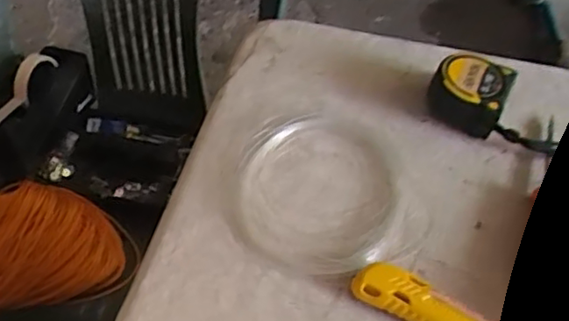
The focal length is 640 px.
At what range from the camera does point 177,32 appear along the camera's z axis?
37.58 inches

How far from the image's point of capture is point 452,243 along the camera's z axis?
19.77 inches

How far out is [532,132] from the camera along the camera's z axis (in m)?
0.58

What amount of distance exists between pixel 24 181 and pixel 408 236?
0.62 meters

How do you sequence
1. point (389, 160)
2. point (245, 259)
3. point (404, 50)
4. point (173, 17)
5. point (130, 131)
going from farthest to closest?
point (130, 131)
point (173, 17)
point (404, 50)
point (389, 160)
point (245, 259)

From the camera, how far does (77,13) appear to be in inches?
77.53

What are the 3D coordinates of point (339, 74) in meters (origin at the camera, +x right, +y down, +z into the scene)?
(0.053, -0.083, 0.620)

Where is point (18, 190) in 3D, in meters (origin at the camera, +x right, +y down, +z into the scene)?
(-0.375, 0.043, 0.885)

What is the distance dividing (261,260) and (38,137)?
2.042 feet

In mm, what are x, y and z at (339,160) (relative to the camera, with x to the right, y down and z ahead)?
(48, 0, 557)

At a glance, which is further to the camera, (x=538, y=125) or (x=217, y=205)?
(x=538, y=125)

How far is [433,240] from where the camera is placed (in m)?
0.50

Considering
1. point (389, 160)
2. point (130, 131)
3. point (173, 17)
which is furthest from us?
point (130, 131)

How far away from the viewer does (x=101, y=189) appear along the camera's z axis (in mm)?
964

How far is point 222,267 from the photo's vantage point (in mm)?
474

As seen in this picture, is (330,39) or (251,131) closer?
(251,131)

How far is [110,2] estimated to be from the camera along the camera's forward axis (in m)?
0.95

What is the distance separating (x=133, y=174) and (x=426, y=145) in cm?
55.4

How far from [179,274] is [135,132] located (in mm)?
631

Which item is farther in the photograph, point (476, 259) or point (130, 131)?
point (130, 131)

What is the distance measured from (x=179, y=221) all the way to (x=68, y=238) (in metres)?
0.42

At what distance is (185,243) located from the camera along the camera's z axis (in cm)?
48.6

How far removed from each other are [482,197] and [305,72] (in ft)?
0.66
